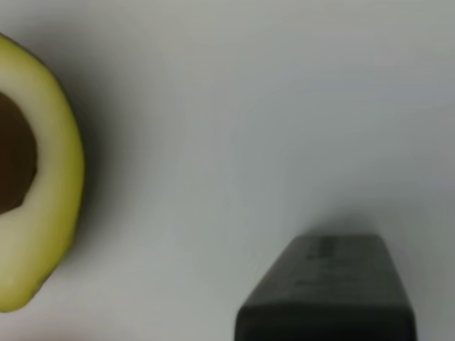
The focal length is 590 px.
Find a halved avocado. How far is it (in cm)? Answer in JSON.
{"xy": [39, 144], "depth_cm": 18.5}
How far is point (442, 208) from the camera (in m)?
0.204
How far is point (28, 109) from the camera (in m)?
0.182
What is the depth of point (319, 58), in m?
0.203
